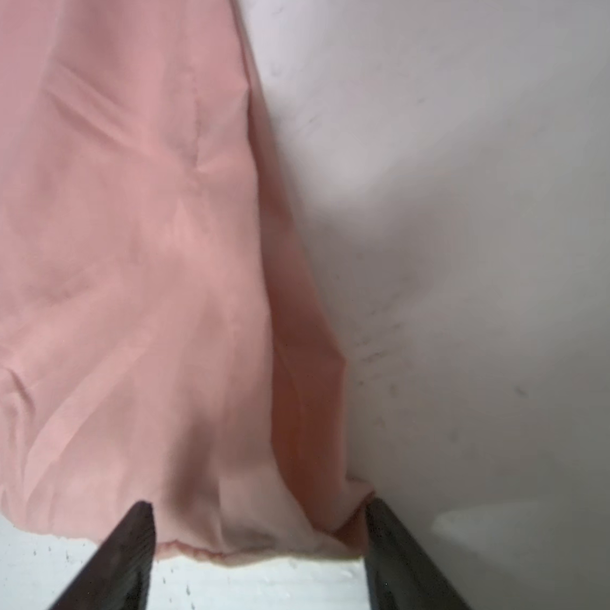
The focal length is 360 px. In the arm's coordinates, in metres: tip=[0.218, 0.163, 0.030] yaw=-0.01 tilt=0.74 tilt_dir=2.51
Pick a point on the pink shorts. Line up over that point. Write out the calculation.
Pink shorts: at (52, 274)
Going straight down, the gripper lands at: (291, 487)
Error right in the picture ≈ -0.075 m
Error up in the picture ≈ 0.061 m
Picture right, in the arm's axes = (cos(yaw), sin(yaw)) = (cos(-0.01), sin(-0.01)) = (1.000, -0.010)
Picture up, in the arm's axes = (-sin(yaw), cos(yaw)) = (0.010, 1.000)
Move = error right * picture right + error up * picture up = -0.075 * (1.000, -0.010) + 0.061 * (0.010, 1.000) = (-0.074, 0.062) m
Goal = tip + move = (0.218, 0.163) + (-0.074, 0.062) = (0.144, 0.225) m
Length of the move = sqrt((-0.074)^2 + 0.062^2) = 0.097 m
Lined up already (within 0.02 m)? 0.097 >= 0.02, so no
